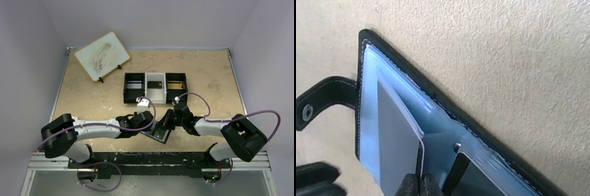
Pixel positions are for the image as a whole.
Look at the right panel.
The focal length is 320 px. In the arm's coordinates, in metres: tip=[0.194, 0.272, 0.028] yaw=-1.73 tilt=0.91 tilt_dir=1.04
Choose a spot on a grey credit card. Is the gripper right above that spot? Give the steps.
Grey credit card: at (396, 138)
Going straight down, the gripper lands at: (449, 164)
Error right in the image ≈ -0.023 m
Error up in the image ≈ 0.010 m
Image right, in the arm's axes = (cos(yaw), sin(yaw)) = (cos(-1.73), sin(-1.73)) = (-0.159, -0.987)
Image up, in the arm's axes = (-sin(yaw), cos(yaw)) = (0.987, -0.159)
Move = error right × image right + error up × image up = -0.023 × (-0.159, -0.987) + 0.010 × (0.987, -0.159) = (0.014, 0.021) m
Target = tip + move = (0.194, 0.272) + (0.014, 0.021) = (0.208, 0.293) m
Distance to move = √(0.014² + 0.021²) = 0.025 m
Lined up (within 0.02 m)? 0.025 ≥ 0.02, so no
